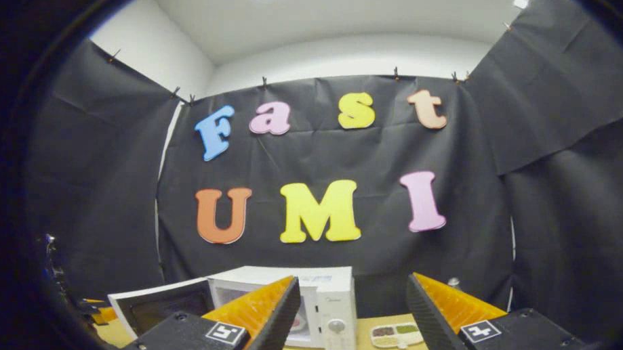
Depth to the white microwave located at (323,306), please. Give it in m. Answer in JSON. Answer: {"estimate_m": 0.424}
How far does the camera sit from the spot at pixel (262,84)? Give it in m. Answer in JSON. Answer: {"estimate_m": 1.274}
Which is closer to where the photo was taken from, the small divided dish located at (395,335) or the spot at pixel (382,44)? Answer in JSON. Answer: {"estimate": "small divided dish located at (395,335)"}
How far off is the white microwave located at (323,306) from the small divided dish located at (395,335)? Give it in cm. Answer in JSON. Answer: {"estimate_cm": 28.5}
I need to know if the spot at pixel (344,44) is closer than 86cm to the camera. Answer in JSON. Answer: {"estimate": false}
